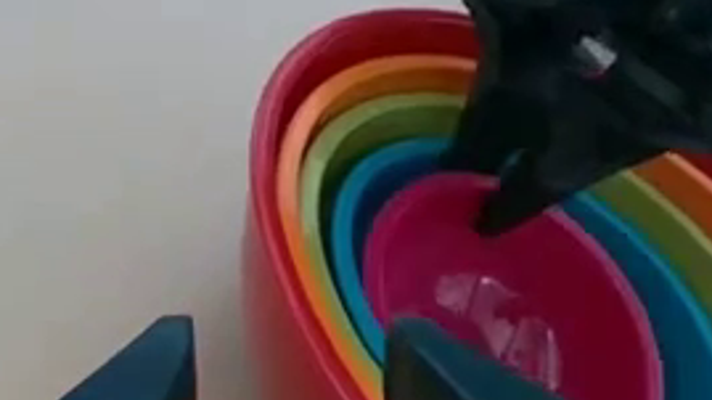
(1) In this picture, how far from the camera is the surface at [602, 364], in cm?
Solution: 32.2 cm.
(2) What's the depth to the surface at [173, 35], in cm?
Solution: 46.3 cm.
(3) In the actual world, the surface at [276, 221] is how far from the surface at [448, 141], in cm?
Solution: 12.5 cm.
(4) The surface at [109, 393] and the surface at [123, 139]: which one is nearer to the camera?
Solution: The surface at [109, 393].
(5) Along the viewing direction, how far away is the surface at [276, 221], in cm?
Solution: 24.4 cm.
